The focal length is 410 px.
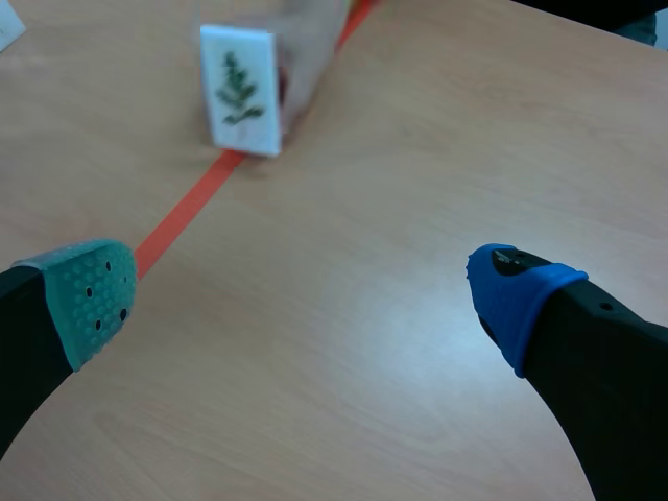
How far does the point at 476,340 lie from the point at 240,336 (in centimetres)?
17.0

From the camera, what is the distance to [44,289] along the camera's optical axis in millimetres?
84

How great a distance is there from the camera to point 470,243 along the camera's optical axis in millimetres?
335

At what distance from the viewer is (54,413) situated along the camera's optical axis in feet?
0.851

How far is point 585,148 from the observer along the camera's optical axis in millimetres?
393

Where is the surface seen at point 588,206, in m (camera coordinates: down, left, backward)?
(-0.038, -0.220, -0.360)

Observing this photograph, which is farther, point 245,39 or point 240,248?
point 240,248

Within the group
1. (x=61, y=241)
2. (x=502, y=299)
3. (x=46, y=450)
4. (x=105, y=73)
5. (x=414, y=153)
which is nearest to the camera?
(x=502, y=299)

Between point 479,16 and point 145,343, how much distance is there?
509 mm

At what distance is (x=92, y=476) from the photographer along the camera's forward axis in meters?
0.244

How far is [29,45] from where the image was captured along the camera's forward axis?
0.432 metres

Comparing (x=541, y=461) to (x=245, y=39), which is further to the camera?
(x=245, y=39)

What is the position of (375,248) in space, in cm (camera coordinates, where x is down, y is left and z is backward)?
(0.0, -2.8, -32.9)

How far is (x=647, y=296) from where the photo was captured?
31.9 cm

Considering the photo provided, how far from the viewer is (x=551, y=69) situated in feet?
1.476

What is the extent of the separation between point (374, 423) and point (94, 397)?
18.5 centimetres

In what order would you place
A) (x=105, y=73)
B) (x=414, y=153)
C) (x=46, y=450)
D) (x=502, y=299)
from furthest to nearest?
(x=105, y=73) > (x=414, y=153) > (x=46, y=450) > (x=502, y=299)

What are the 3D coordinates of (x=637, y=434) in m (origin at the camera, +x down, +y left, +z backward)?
(0.030, -0.047, -0.064)

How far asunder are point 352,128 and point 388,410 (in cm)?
25.4

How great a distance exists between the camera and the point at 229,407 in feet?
0.875

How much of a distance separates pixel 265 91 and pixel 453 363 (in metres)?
0.242

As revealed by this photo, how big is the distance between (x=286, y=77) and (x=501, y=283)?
30.3cm

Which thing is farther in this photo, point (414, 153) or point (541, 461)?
point (414, 153)
